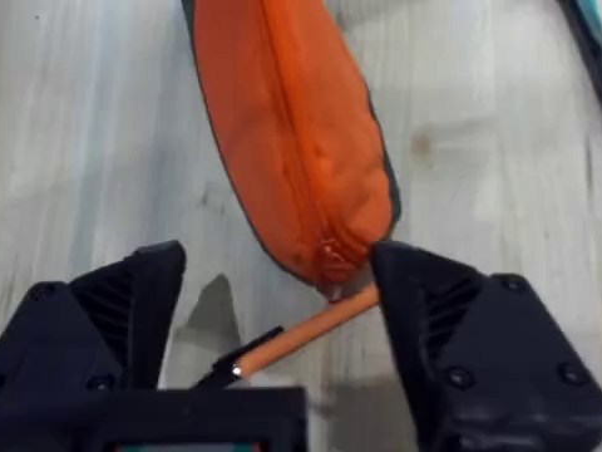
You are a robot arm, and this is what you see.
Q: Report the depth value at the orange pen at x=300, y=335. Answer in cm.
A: 24.5
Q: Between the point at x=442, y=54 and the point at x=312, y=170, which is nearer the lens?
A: point at x=312, y=170
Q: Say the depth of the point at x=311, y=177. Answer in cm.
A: 17.8
